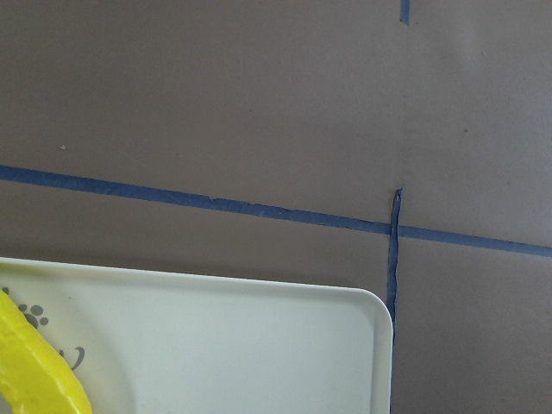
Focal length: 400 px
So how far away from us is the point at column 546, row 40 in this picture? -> Maybe 45.8 cm.
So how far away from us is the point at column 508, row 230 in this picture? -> Maybe 40.5 cm.
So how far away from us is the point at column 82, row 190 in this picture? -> Maybe 28.4 cm.
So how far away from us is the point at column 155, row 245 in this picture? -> Maybe 29.5 cm.
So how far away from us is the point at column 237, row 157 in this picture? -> Maybe 32.3 cm.
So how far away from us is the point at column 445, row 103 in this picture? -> Maybe 39.8 cm.
